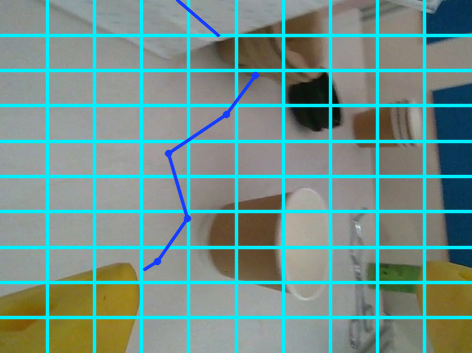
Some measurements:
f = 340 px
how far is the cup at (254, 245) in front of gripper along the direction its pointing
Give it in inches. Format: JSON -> {"estimate_in": 4.9}
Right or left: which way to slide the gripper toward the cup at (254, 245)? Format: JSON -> {"estimate": "left"}
